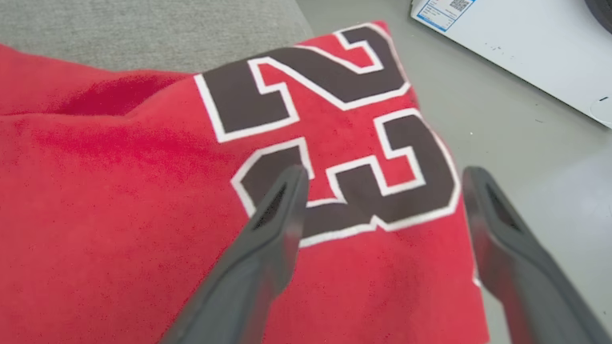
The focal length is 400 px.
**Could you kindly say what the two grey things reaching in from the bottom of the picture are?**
Gripper fingers

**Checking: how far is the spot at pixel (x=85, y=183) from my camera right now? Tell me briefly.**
That's 0.145 meters.

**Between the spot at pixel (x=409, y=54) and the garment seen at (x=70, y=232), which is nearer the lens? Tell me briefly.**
The garment seen at (x=70, y=232) is nearer the lens.

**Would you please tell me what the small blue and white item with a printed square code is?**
A sticker label

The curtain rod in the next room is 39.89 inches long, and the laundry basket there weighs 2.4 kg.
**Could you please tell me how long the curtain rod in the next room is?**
The curtain rod in the next room is 39.89 inches long.

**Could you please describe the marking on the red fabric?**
It has the number 23 in black digits with white outlines.

